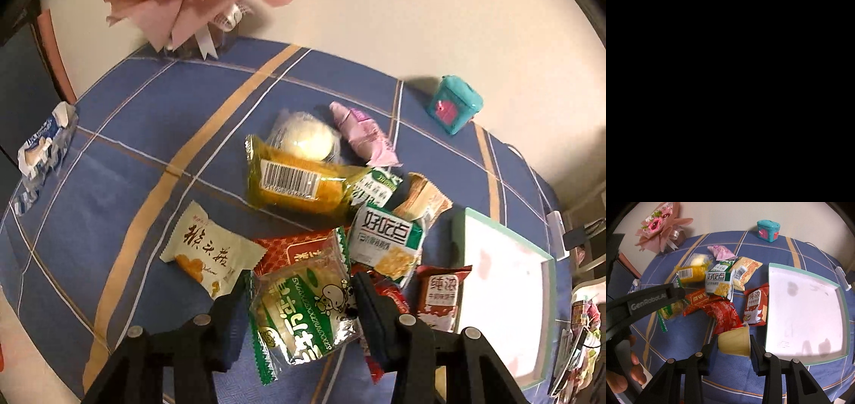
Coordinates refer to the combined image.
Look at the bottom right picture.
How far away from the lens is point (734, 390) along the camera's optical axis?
147 millimetres

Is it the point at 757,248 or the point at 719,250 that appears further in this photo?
the point at 757,248

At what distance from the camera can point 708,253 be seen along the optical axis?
0.990 ft

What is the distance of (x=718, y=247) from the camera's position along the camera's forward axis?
249mm

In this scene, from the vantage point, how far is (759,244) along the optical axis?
288 millimetres

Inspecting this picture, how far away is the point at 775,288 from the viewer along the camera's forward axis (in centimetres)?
21.4

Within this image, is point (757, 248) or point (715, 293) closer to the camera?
point (715, 293)

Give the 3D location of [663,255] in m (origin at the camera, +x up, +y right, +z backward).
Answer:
(0.339, -0.418, -0.399)

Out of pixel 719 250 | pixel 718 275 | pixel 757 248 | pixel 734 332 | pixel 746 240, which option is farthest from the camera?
pixel 746 240

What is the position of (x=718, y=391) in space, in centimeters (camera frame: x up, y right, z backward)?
(-16.9, -2.8, -14.9)

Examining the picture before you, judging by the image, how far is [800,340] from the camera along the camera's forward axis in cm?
16.3

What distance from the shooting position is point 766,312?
0.560 feet

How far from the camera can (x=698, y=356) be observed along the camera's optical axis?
0.239 ft

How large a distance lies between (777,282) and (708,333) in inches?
8.24

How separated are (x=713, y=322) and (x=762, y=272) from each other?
0.181 meters

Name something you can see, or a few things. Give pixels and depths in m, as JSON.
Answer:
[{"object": "white teal-rimmed tray", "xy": [805, 313], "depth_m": 0.181}]

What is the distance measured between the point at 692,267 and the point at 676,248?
14.61 inches

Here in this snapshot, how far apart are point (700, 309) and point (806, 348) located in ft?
0.871
